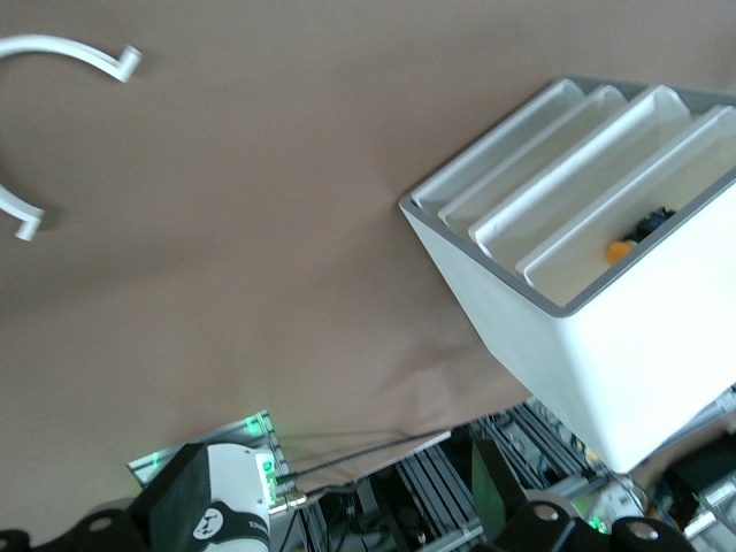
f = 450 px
To center on the drawer at (645, 207), the arm must translate right.
To bring the jaws onto the drawer at (645, 207) vertically in the wrist view, the gripper should travel 10.9 cm up.
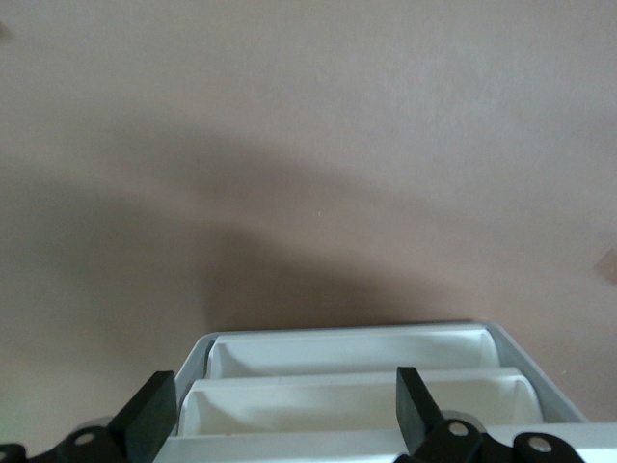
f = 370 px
To center on the stacked drawer fronts at (356, 400), the arm must translate right.
To bring the jaws onto the stacked drawer fronts at (356, 400) vertically in the wrist view, the gripper should travel 7.2 cm down.
